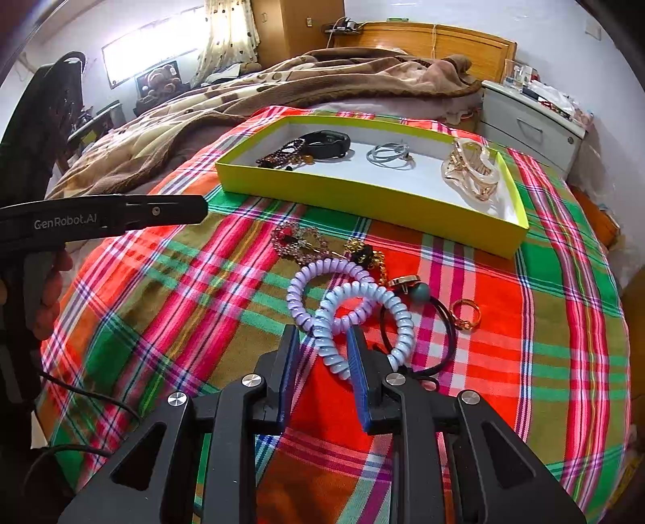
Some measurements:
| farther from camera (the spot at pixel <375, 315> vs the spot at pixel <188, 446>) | The spot at pixel <375, 315> |
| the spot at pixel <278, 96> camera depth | 19.2 inches |
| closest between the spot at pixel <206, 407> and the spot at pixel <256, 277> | The spot at pixel <206, 407> |
